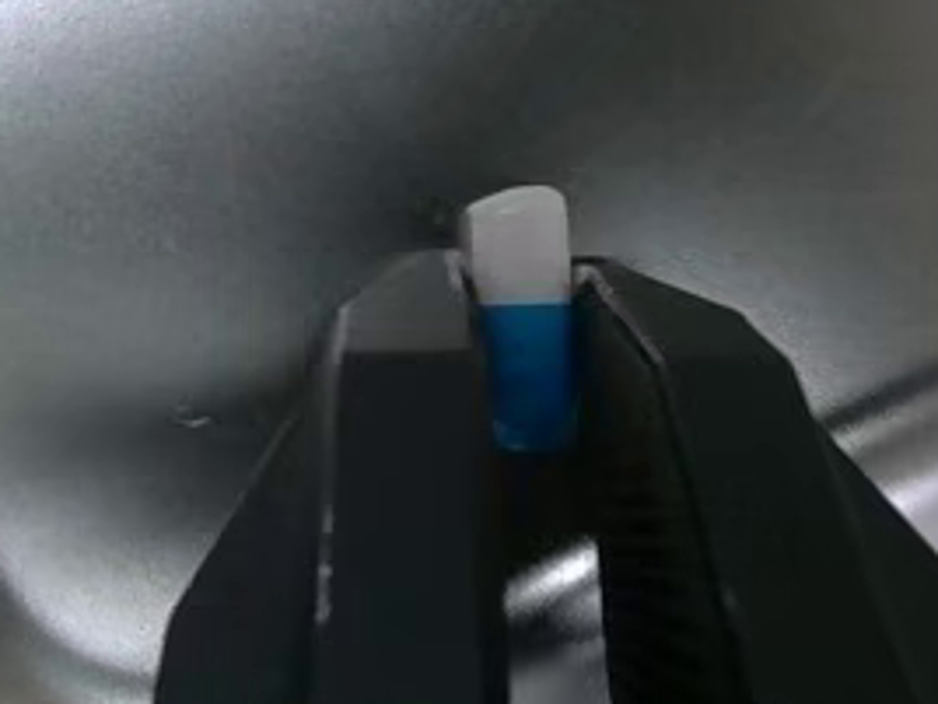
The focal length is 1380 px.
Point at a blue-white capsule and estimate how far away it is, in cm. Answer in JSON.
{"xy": [519, 299], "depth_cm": 10.2}
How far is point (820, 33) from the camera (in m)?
0.112
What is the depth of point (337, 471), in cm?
7.1
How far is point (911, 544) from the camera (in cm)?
7.0
